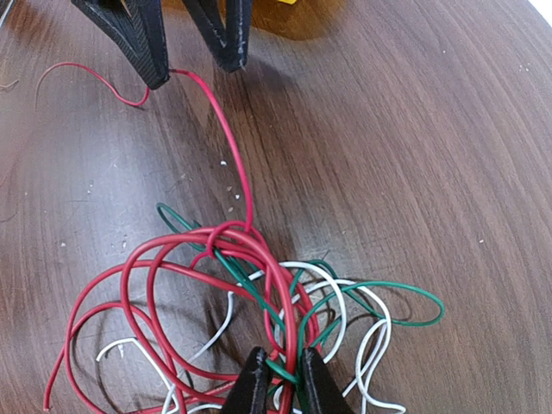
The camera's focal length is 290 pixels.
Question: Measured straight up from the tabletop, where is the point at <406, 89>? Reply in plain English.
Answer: The point at <406, 89> is 0.0 cm above the tabletop.

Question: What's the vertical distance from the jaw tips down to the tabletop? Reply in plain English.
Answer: The fingertips are 4.9 cm off the tabletop.

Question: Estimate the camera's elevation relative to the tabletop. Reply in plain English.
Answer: The camera is 15.2 cm above the tabletop.

